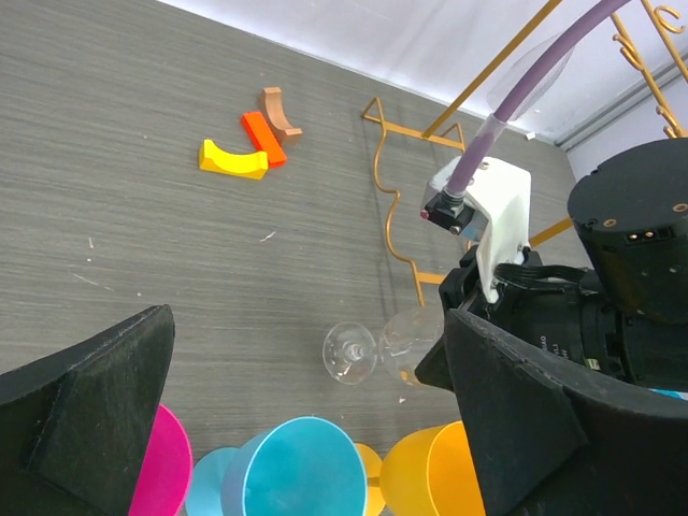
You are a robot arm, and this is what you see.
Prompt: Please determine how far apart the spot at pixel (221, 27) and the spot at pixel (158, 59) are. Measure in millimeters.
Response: approx 126 millimeters

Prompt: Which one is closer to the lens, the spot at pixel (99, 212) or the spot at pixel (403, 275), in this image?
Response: Pretty sure it's the spot at pixel (99, 212).

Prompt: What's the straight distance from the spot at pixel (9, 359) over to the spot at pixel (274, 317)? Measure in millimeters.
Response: Around 241 millimeters, point to point.

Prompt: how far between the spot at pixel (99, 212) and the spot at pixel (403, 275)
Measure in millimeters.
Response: Around 369 millimeters.

